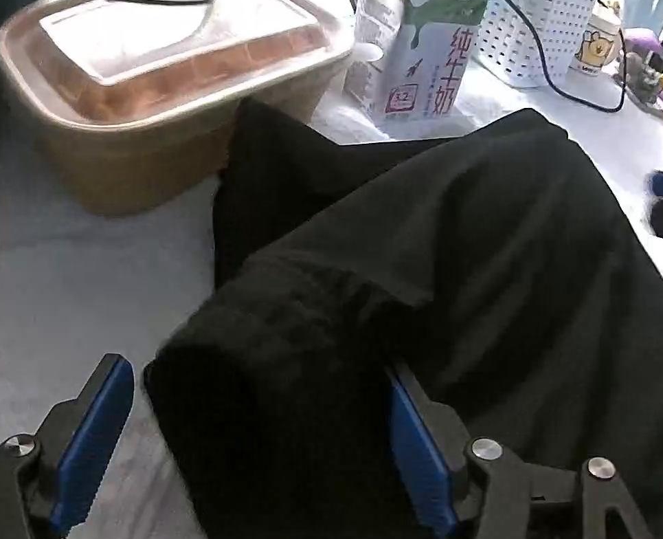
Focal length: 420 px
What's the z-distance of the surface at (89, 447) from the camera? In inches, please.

2.9 in

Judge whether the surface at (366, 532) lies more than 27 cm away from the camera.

no

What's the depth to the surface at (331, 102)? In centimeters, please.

24.6 cm

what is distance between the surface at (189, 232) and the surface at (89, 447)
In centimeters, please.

11.4 cm

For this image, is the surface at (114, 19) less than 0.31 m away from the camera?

yes

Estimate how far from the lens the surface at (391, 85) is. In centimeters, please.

22.1 cm

